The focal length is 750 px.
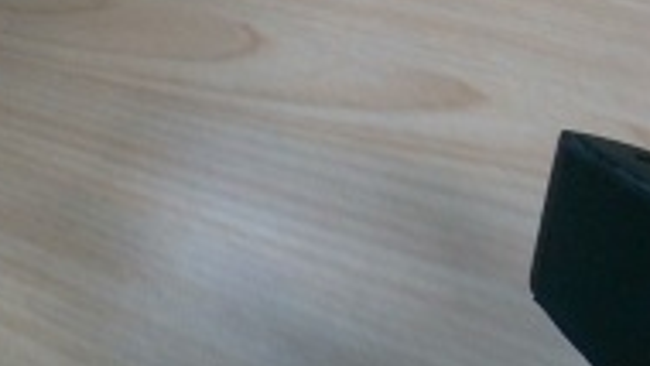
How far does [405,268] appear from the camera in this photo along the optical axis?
0.146 meters

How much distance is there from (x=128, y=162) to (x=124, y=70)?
2.7 cm

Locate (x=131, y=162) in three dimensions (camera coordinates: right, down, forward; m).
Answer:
(-0.042, -0.004, 0.158)

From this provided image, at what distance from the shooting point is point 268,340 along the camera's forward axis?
138mm

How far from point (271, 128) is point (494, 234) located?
0.162 feet

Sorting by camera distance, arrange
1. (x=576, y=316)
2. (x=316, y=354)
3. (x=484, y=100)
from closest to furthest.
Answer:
1. (x=576, y=316)
2. (x=316, y=354)
3. (x=484, y=100)

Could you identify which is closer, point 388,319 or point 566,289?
point 566,289

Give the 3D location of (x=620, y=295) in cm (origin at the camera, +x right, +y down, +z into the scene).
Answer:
(3.2, 1.2, 9.2)

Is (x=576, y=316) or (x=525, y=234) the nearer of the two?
(x=576, y=316)

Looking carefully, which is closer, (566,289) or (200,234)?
(566,289)

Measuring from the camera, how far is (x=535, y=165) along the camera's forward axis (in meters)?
0.158

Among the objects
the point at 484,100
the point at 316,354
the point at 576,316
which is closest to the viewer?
the point at 576,316

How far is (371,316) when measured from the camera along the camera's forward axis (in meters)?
0.140

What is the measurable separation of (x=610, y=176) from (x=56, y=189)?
0.109 meters

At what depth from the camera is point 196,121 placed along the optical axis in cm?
16.3

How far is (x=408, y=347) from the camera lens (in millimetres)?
138

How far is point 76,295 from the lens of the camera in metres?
0.141

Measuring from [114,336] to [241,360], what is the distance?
0.024 metres

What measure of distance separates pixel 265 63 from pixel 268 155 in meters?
0.026

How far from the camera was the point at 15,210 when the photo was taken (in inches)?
5.94

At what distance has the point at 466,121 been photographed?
6.42 inches

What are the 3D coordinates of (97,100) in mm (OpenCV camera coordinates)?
(-53, -19, 166)
